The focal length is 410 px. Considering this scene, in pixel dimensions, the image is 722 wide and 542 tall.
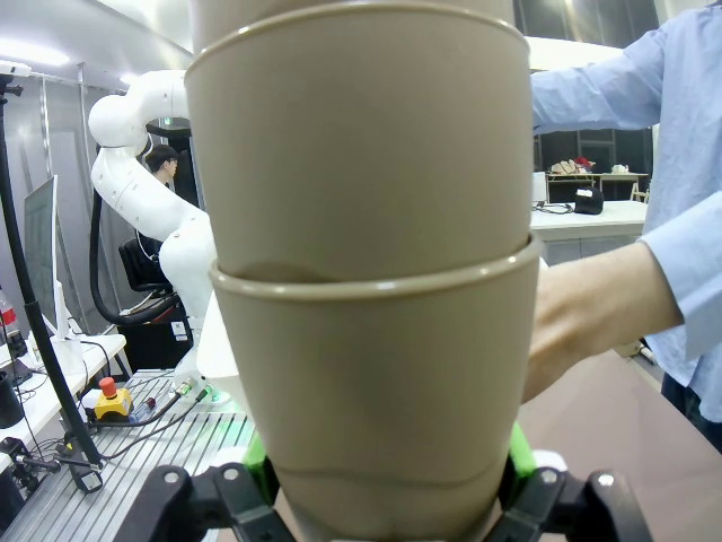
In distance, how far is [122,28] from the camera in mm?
2556

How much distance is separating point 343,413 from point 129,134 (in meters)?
0.866

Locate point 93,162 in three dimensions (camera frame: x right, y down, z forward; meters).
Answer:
(-2.938, -1.356, 3.604)

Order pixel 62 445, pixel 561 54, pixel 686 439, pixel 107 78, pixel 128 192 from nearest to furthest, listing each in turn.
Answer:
pixel 686 439, pixel 62 445, pixel 128 192, pixel 107 78, pixel 561 54

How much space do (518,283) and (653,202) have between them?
0.637 m

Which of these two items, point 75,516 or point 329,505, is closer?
point 329,505

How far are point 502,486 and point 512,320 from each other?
6.1cm

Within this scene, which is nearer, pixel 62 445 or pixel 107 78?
pixel 62 445

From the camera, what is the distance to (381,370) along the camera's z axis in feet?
0.198

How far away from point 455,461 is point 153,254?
2817mm

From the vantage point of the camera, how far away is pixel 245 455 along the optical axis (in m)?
0.101

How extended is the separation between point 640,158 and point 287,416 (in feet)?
26.253

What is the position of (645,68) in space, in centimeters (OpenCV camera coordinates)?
(45.2, -34.3, 45.4)

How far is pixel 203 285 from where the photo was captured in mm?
748

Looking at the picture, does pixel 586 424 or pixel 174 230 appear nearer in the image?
pixel 586 424

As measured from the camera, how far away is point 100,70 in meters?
3.289

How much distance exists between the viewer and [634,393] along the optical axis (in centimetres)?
48.4

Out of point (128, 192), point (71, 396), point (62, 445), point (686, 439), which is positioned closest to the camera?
point (686, 439)

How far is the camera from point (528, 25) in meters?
4.821

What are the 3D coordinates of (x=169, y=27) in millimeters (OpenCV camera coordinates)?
(-1753, -2372, 2880)

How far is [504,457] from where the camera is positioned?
0.288ft

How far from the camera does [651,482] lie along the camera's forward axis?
327 mm

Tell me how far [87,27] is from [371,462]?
3.771 meters
